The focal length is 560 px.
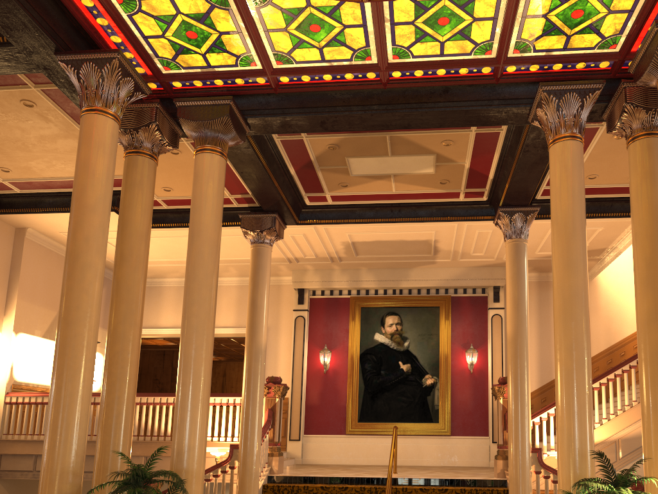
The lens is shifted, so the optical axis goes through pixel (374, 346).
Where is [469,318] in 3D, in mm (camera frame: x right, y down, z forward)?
(2380, -707, 13849)

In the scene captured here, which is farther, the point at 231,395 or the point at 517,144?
the point at 231,395

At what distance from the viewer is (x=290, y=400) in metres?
13.8

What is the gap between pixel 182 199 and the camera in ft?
31.2

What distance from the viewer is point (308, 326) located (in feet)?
46.5

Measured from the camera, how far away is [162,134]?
6343 millimetres

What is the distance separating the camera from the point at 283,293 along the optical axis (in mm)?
14627

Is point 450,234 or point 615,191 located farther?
point 450,234

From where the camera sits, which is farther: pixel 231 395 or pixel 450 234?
pixel 450 234

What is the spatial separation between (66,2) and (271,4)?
6.14ft

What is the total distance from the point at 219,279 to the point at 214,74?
9.02 metres

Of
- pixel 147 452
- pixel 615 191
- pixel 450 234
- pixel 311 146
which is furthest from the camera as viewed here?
pixel 450 234

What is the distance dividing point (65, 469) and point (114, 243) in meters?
8.50

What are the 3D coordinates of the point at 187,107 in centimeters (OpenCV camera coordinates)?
(-209, -265, 618)

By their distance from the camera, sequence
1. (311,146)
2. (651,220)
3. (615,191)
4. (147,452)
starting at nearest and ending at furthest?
(651,220), (311,146), (615,191), (147,452)

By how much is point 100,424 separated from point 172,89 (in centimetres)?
386

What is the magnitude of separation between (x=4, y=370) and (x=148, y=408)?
20.1 ft

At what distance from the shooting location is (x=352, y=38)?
563 cm

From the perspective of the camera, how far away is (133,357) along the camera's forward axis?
19.8 ft

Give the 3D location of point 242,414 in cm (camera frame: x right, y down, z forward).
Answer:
(-208, 109, 899)

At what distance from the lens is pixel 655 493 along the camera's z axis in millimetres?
5306

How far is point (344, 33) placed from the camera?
5.55m

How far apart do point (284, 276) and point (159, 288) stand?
3454 mm
